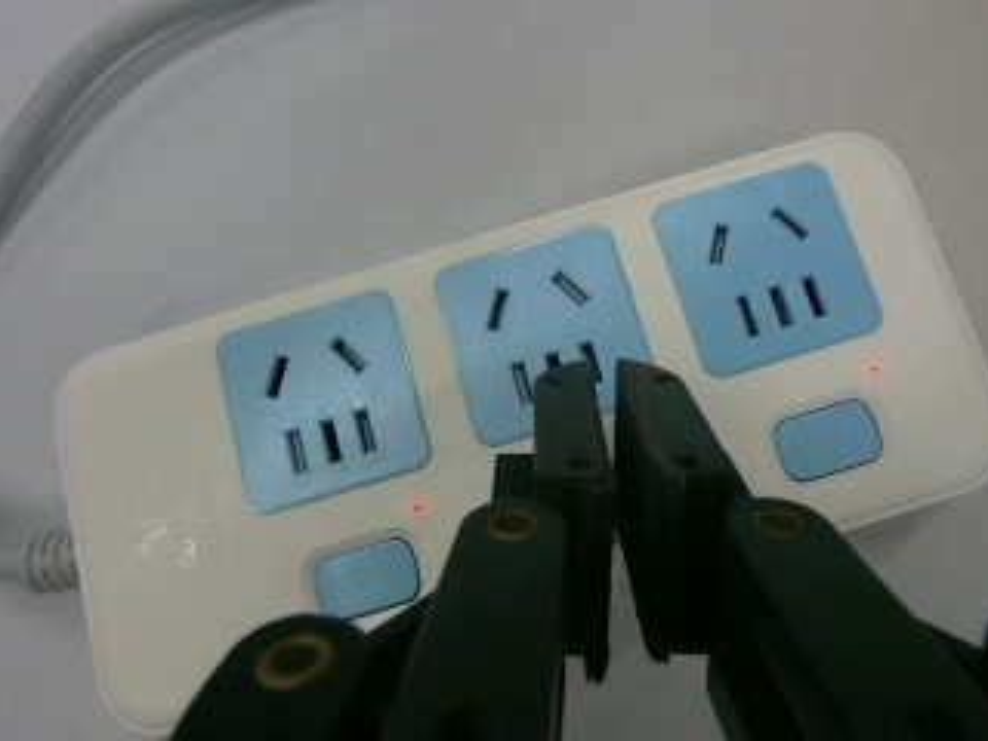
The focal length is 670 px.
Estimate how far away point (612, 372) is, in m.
0.119
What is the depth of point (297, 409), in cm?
12.0
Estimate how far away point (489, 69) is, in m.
0.164
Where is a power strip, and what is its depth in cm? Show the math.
Pixel: (282, 436)
Opposite edges: (82, 555), (955, 295)
Size in pixels = √((955 - 82)² + (555 - 295)²) = 911 px
Real size ≈ 16.2 cm
Depth = focal length · real size / size in pixels = 670 · 16.2 / 911 = 11.9 cm
